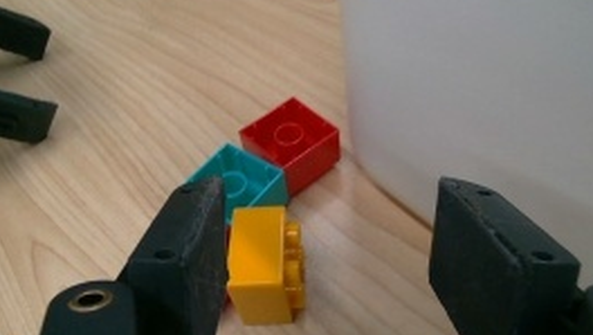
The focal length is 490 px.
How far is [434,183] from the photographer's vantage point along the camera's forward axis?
0.550ft

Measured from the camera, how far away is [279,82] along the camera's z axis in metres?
0.269

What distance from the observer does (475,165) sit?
0.476ft

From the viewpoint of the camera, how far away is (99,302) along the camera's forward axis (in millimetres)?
68

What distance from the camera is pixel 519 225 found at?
0.268ft

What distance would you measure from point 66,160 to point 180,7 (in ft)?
0.454

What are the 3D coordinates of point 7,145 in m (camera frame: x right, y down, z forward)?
(-0.156, -0.012, 0.261)

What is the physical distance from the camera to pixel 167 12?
1.080ft

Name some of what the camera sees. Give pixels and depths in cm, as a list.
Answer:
- yellow block [266,266]: 15.8 cm
- teal block [236,178]: 19.9 cm
- red block [293,140]: 21.8 cm

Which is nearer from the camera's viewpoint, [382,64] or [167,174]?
[382,64]

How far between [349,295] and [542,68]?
0.107m

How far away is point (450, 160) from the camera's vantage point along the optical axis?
0.503 ft

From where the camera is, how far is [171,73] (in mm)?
286

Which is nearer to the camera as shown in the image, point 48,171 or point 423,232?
point 423,232

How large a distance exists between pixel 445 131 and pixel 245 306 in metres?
0.088

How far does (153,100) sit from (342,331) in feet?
0.551

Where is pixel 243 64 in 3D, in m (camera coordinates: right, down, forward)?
(-0.030, -0.059, 0.284)

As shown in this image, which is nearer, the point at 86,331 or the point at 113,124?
the point at 86,331
